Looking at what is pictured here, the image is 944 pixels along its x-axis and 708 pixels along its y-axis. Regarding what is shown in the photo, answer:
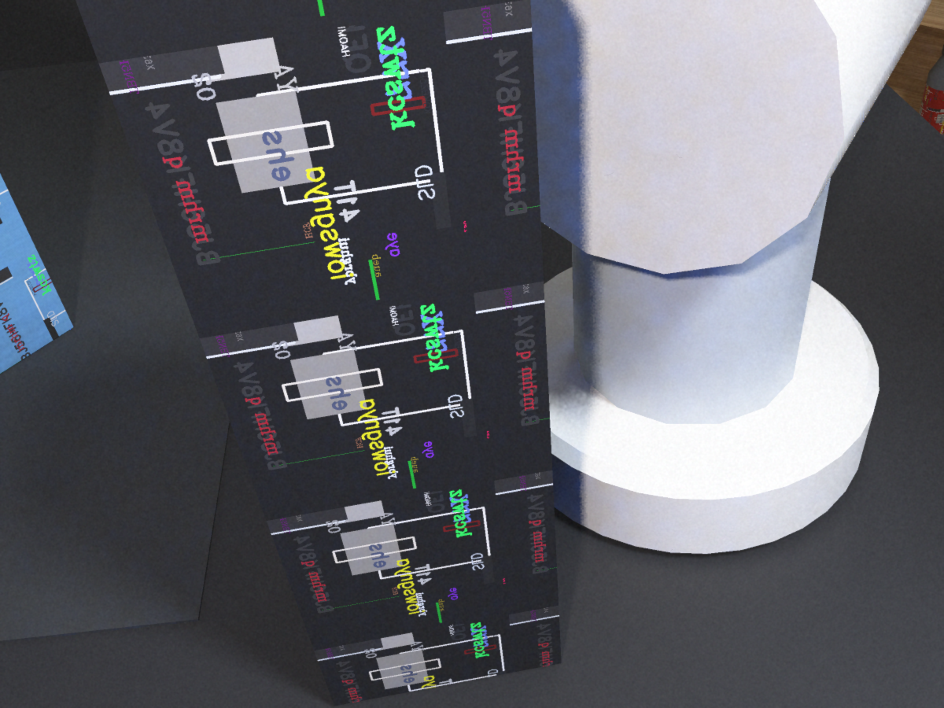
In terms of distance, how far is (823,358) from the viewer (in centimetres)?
32.6

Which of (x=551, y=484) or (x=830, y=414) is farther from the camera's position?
(x=830, y=414)

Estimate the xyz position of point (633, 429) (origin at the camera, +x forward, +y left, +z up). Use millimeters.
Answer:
(310, -51, -24)

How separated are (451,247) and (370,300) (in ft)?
0.06

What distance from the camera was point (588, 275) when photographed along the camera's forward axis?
11.63 inches

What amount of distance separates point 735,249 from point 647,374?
7.4 centimetres

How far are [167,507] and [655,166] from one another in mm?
214

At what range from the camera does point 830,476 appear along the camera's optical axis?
0.996 ft

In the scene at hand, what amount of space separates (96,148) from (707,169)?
42.0 centimetres

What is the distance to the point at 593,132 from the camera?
0.23 m

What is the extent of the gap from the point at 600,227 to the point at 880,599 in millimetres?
147

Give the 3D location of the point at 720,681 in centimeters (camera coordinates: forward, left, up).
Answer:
(28.2, -7.2, -9.4)

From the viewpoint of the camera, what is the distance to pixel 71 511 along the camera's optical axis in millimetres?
349

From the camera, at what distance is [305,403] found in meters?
0.20

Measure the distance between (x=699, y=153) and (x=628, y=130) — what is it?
0.70 inches

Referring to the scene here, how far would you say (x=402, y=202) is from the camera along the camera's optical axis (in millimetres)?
176

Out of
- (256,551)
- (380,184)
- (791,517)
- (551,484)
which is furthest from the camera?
(256,551)

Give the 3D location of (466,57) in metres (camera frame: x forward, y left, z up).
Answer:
(0.159, 0.001, 0.048)

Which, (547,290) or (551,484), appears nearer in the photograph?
(551,484)

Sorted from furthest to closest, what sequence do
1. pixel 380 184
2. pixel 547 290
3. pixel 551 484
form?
pixel 547 290 → pixel 551 484 → pixel 380 184

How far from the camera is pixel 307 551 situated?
23.7cm

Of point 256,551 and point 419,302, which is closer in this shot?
point 419,302

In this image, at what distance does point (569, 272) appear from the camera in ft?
1.22
